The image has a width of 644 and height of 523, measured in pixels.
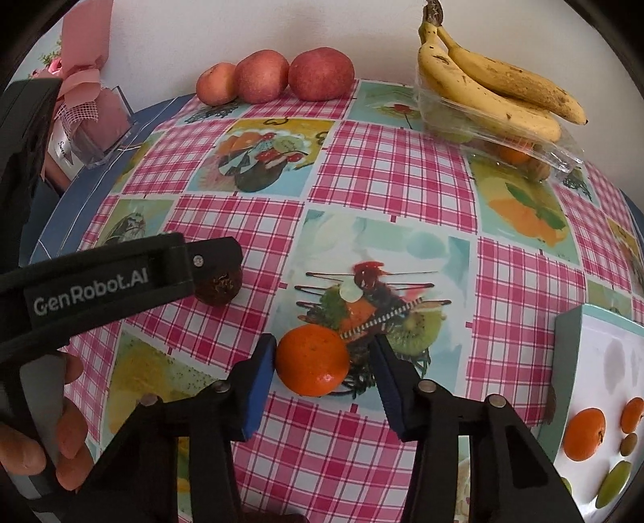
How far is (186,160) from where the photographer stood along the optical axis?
217mm

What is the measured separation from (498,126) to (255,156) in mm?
218

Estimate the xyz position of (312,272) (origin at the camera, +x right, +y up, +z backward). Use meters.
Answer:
(-0.005, 0.002, -0.154)

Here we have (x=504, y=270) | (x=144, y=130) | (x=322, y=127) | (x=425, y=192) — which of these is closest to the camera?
(x=504, y=270)

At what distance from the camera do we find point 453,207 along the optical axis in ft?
0.518

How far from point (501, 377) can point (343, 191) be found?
0.551ft

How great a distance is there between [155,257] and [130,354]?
0.147m

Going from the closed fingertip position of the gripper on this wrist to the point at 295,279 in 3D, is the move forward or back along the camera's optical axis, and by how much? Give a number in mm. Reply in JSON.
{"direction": "forward", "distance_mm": 24}

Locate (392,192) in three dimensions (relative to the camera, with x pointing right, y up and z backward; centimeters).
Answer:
(5.2, 6.1, -16.8)

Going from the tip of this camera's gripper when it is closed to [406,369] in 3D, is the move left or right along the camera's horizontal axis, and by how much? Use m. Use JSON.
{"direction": "right", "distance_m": 0.032}

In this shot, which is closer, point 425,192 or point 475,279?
point 475,279

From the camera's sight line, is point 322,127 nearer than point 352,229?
No

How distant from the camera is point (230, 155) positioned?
0.683 ft

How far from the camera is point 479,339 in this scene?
4.94 inches

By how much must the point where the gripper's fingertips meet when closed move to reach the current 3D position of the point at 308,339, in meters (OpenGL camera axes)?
(-0.007, 0.007, 0.017)

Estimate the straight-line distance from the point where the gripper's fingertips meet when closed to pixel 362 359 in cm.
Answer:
2.4

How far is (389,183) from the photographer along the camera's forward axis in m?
0.172

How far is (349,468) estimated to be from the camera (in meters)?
0.106

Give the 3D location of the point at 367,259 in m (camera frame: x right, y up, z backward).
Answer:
(0.029, 0.010, -0.153)

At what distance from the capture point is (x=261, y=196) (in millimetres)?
181

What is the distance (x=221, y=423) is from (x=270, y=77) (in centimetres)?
32.9

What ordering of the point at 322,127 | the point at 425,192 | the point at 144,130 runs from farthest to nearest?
the point at 144,130
the point at 322,127
the point at 425,192

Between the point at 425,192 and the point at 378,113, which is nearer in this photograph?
the point at 425,192

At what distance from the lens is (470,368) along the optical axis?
0.393 ft

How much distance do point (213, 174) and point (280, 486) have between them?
0.249 meters

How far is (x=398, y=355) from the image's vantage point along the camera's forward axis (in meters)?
0.129

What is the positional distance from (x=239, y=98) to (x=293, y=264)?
29.7cm
